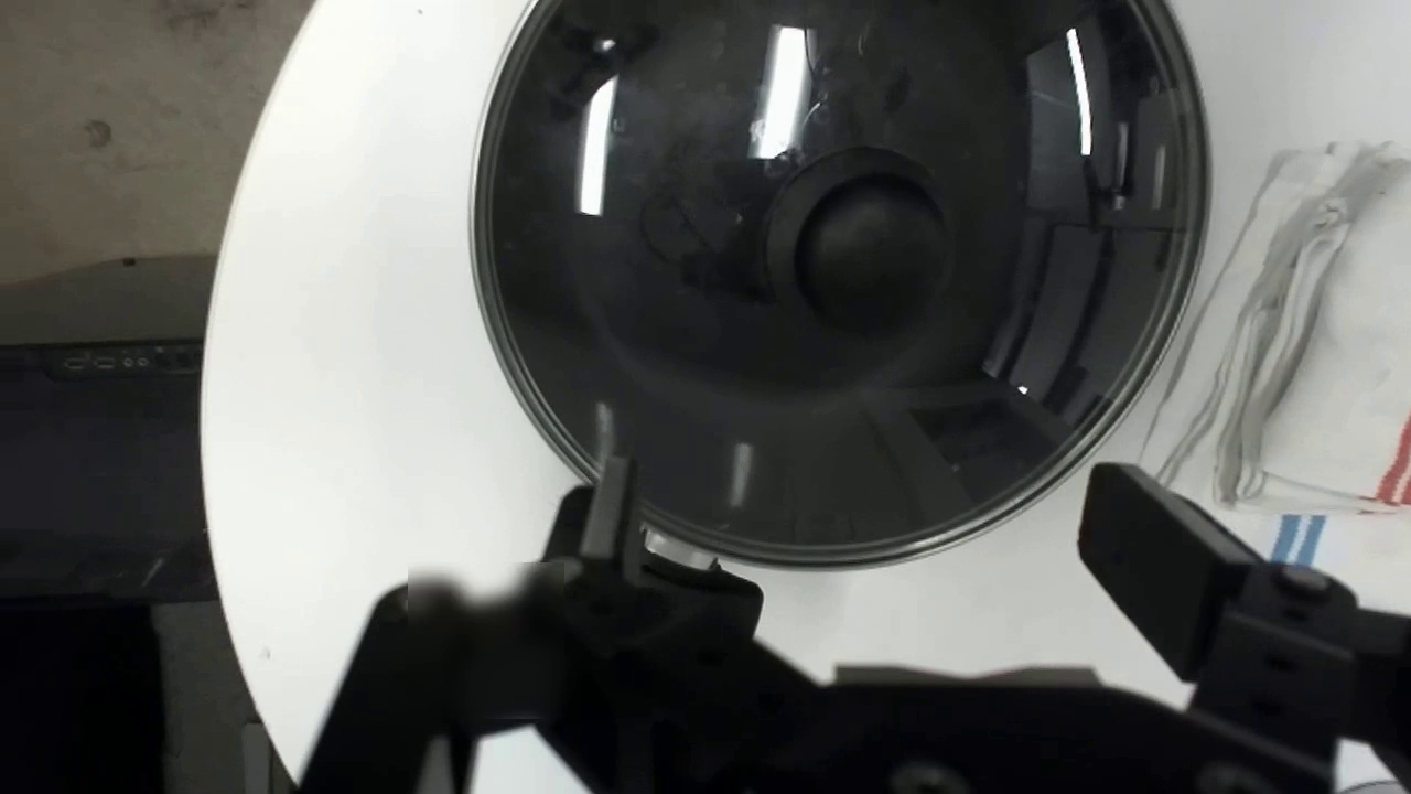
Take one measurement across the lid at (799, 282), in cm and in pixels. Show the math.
Actual size ≈ 23.6 cm
Edge pixels: (477, 282), (1189, 282)
Apparent size = 1189 - 477 = 712 px
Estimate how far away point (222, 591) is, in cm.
43.7
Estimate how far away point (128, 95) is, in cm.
110.6
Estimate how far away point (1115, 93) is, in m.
0.28
